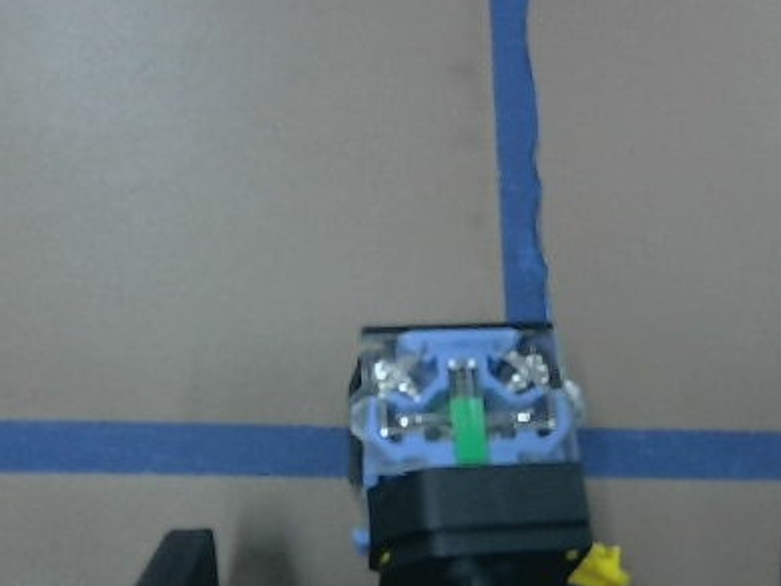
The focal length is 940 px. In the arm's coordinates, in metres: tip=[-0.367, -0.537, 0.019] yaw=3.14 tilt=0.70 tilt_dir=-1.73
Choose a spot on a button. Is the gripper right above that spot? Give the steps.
Button: at (466, 510)
Where the gripper would land: (497, 555)
Offset right in the picture ≈ -0.008 m
Offset up in the picture ≈ 0.001 m
Picture right, in the arm's axes = (cos(yaw), sin(yaw)) = (cos(3.14), sin(3.14)) = (-1.000, 0.002)
Picture up, in the arm's axes = (-sin(yaw), cos(yaw)) = (-0.002, -1.000)
Move = offset right · picture right + offset up · picture up = -0.008 · (-1.000, 0.002) + 0.001 · (-0.002, -1.000) = (0.008, -0.001) m
Target = tip + move = (-0.367, -0.537) + (0.008, -0.001) = (-0.359, -0.538) m
Length of the move = √(0.008² + (-0.001)²) = 0.008 m
Lined up (within 0.02 m)? 0.008 < 0.02, so yes
